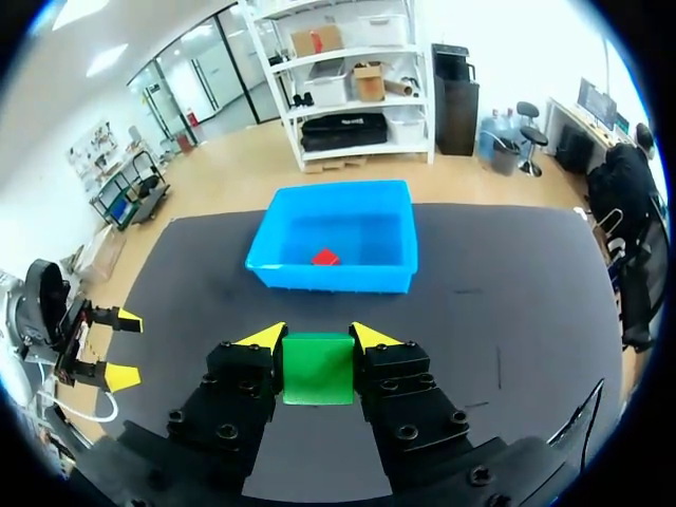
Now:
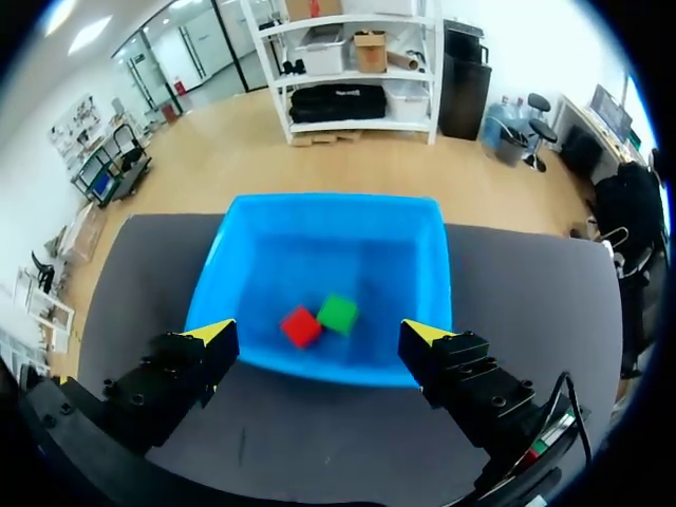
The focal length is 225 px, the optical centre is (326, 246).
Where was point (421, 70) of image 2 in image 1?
[416, 94]
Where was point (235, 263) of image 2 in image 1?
[277, 233]
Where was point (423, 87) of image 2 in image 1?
[419, 110]
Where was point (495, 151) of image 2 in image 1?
[491, 163]
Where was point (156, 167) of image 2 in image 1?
[174, 194]
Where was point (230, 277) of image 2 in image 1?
[274, 241]
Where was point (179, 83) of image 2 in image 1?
[191, 115]
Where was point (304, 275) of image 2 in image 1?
[325, 240]
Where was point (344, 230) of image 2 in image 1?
[350, 210]
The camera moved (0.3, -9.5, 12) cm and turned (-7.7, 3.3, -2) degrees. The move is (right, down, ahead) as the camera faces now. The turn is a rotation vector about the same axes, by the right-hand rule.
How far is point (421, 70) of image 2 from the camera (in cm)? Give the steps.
Match in image 1: (416, 94)
Lens distortion: too large to triangulate
Depth by eye ≈ 102.1 cm
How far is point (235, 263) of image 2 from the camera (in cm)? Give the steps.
Match in image 1: (277, 233)
Lens distortion: small
Corrected for the turn = (277, 233) rotated by (7.7, -3.3, 2) degrees = (263, 200)
Disparity in y = 200 - 263 = -63 px
Pixels from centre = 200 - 246 = -46 px
Depth = (focal length * move down - pixels from centre * move ahead) / disparity = (225 * (-9.5) - (-46) * 12) / (-63) = (-2137.5 - (-552)) / (-63) = -1585.5 / (-63) = 25.2 cm
